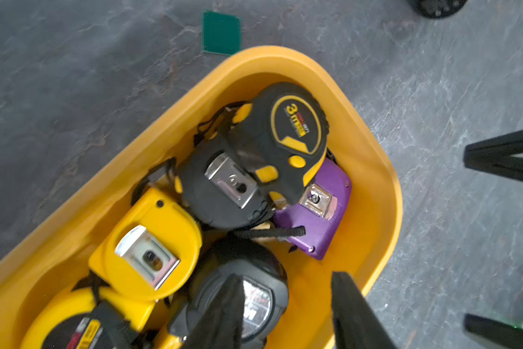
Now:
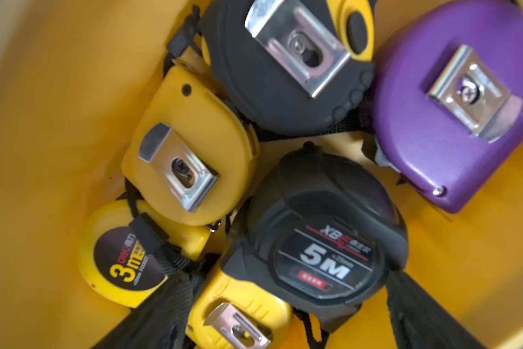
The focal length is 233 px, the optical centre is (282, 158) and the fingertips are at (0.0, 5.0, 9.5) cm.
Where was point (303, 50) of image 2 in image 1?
[235, 184]
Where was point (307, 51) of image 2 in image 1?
[237, 184]
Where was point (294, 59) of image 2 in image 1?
[231, 189]
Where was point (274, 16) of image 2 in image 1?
[221, 168]
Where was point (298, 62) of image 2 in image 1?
[233, 190]
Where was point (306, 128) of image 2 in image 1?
[238, 224]
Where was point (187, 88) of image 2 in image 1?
[160, 203]
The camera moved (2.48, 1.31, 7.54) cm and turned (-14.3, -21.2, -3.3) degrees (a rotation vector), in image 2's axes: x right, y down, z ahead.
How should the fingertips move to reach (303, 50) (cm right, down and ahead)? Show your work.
Same point in image 1: (235, 184)
Lens distortion: small, but non-square pixels can throw off triangulation
Depth ≈ 8.2 cm
Right of the camera ≈ 0.7 cm
Down from the camera ≈ -3.6 cm
From the fingertips = (right, down, depth) − fingertips = (0.7, -3.6, 8.2) − (0.0, 5.0, 9.5) = (0.7, -8.6, -1.3) cm
Between the fingers? no
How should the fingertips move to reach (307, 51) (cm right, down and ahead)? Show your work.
Same point in image 1: (237, 184)
Lens distortion: small, but non-square pixels can throw off triangulation
Depth ≈ 8.2 cm
Right of the camera ≈ 0.9 cm
Down from the camera ≈ -3.5 cm
From the fingertips = (right, down, depth) − fingertips = (0.9, -3.5, 8.2) − (0.0, 5.0, 9.5) = (0.9, -8.5, -1.3) cm
Between the fingers? no
